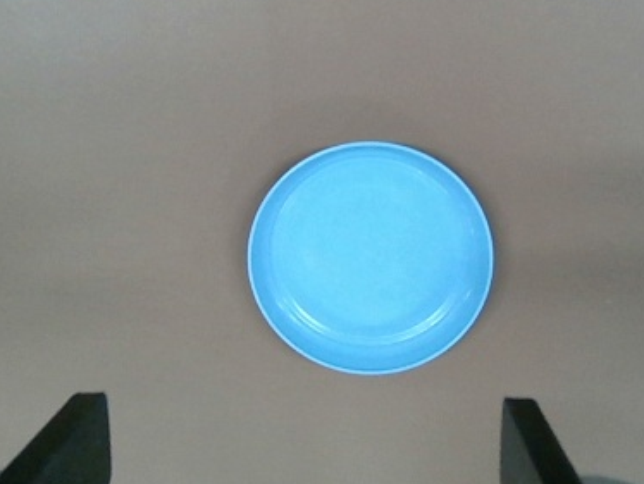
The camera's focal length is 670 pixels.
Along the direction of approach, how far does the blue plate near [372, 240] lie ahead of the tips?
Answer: 38.3 centimeters
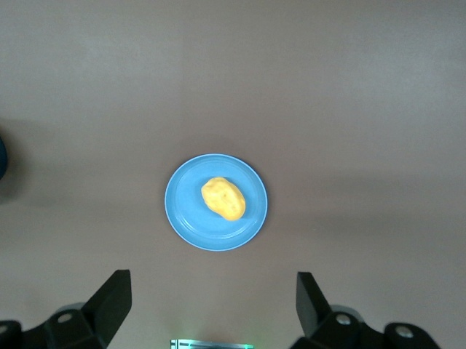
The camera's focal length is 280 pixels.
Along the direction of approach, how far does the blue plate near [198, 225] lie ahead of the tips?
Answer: 40.1 centimeters
